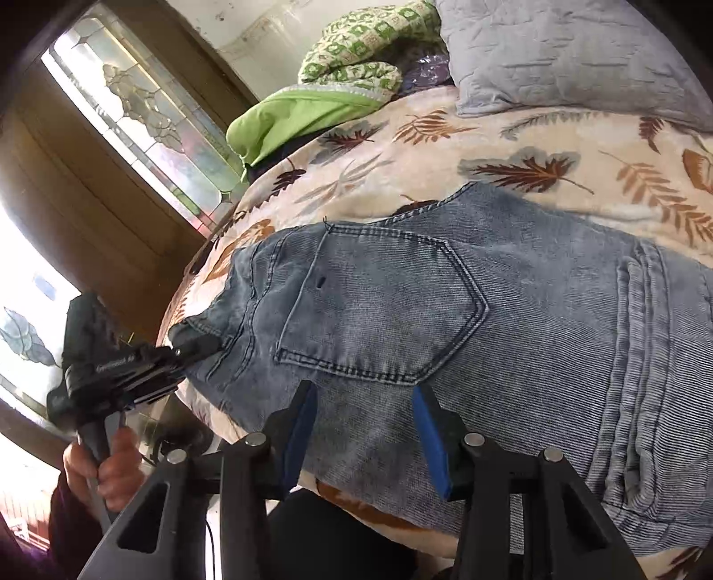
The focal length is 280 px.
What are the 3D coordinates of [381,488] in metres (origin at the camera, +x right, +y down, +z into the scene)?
(0.010, 0.092, 0.124)

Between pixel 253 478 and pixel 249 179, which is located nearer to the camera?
pixel 253 478

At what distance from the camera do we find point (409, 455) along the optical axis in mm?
129

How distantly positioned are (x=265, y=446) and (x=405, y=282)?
0.442 ft

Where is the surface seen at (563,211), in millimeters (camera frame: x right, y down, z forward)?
(171, -88, 173)

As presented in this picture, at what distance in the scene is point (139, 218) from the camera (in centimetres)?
63.7

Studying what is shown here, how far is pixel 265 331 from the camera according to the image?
202 mm

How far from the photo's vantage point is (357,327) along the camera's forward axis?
0.576 ft

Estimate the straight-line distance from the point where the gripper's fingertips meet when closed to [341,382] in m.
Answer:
0.041

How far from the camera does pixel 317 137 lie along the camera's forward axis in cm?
48.2

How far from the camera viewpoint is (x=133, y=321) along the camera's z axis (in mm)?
678

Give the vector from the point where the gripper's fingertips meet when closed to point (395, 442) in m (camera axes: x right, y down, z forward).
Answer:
(0.017, 0.032, 0.007)

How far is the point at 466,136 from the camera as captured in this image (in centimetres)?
31.4

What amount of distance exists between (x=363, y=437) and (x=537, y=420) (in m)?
0.096

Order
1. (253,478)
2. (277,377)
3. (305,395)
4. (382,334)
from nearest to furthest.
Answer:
(253,478) → (305,395) → (382,334) → (277,377)

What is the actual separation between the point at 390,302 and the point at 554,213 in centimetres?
15.4

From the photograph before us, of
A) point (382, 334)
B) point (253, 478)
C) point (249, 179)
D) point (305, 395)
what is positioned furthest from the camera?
point (249, 179)

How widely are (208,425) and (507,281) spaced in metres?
0.345

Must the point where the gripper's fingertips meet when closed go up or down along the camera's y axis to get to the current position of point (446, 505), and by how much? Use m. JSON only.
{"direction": "down", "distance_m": 0.056}

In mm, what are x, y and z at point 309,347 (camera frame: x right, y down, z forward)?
(-36, 22, 184)

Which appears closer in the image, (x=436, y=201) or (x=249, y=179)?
(x=436, y=201)

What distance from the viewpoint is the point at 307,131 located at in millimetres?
497

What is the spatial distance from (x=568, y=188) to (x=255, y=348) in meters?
0.322

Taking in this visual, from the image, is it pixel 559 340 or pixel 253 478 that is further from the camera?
pixel 559 340

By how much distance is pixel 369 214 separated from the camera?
0.285 metres

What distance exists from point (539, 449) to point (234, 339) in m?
0.249

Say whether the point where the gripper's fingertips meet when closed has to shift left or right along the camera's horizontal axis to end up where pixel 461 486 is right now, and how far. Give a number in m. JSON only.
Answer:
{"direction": "right", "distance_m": 0.027}
